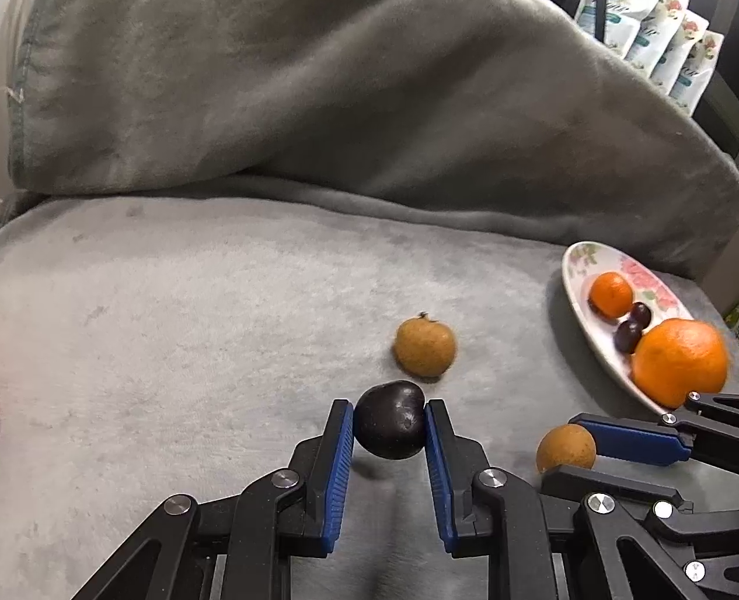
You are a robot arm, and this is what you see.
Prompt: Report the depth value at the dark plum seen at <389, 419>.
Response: 0.109 m

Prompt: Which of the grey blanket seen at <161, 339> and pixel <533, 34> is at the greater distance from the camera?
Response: pixel <533, 34>

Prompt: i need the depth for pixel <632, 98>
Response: 0.207 m

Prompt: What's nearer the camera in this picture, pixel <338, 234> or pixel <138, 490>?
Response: pixel <138, 490>

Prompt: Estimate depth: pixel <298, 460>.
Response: 0.089 m

